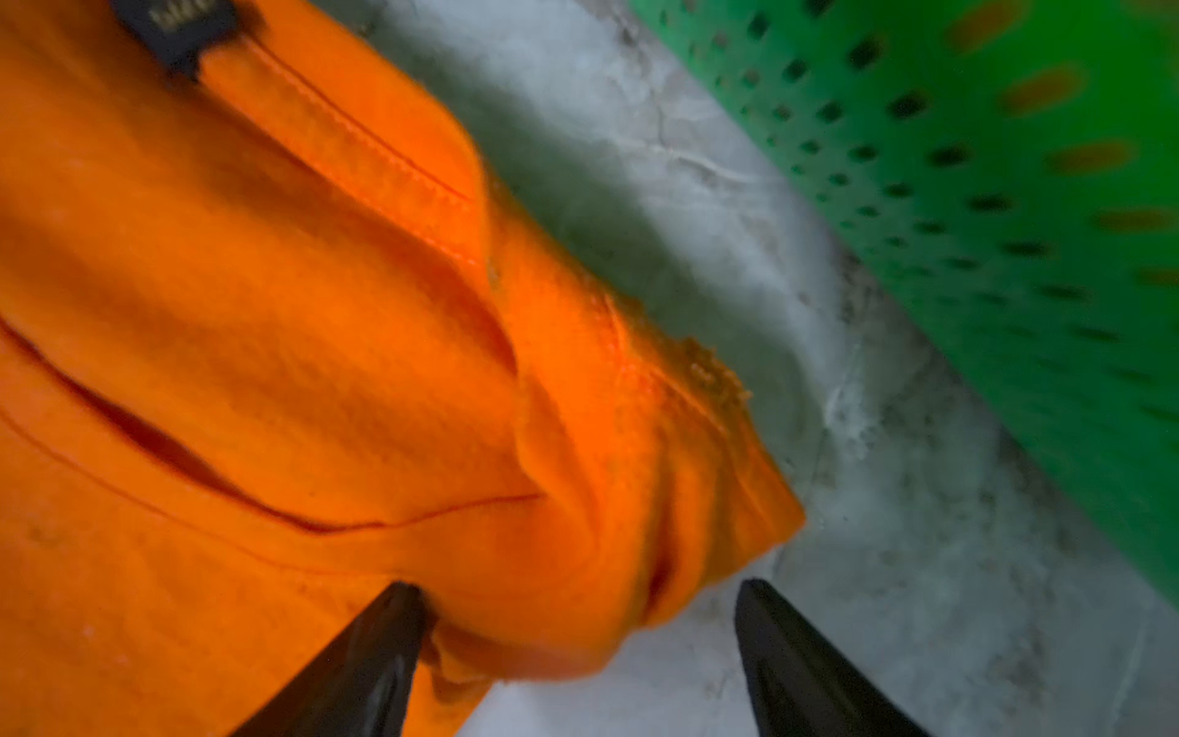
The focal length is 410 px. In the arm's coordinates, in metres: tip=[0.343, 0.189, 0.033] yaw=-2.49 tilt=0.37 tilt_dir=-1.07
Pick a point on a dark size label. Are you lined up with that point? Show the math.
Dark size label: pixel (178, 29)
Going straight down, the gripper lands at: (580, 563)
Gap right in the picture ≈ -0.081 m
Gap up in the picture ≈ 0.112 m
Picture right, in the arm's axes = (cos(yaw), sin(yaw)) = (cos(-2.49), sin(-2.49)) = (-0.795, -0.606)
Picture up, in the arm's axes = (-sin(yaw), cos(yaw)) = (0.606, -0.795)
Move = gap right × picture right + gap up × picture up = -0.081 × (-0.795, -0.606) + 0.112 × (0.606, -0.795) = (0.132, -0.040) m
Goal = tip + move = (0.343, 0.189) + (0.132, -0.040) = (0.475, 0.149) m
Length of the move = √(0.132² + (-0.040)²) = 0.138 m
Lined up (within 0.02 m)? 0.138 ≥ 0.02, so no
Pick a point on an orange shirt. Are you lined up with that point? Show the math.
Orange shirt: pixel (329, 390)
Going straight down, the gripper lands at: (580, 563)
Gap right in the picture ≈ -0.057 m
Gap up in the picture ≈ 0.045 m
Picture right, in the arm's axes = (cos(yaw), sin(yaw)) = (cos(-2.49), sin(-2.49)) = (-0.795, -0.606)
Picture up, in the arm's axes = (-sin(yaw), cos(yaw)) = (0.606, -0.795)
Move = gap right × picture right + gap up × picture up = -0.057 × (-0.795, -0.606) + 0.045 × (0.606, -0.795) = (0.073, -0.001) m
Goal = tip + move = (0.343, 0.189) + (0.073, -0.001) = (0.416, 0.188) m
Length of the move = √(0.073² + (-0.001)²) = 0.073 m
Lined up (within 0.02 m)? 0.073 ≥ 0.02, so no
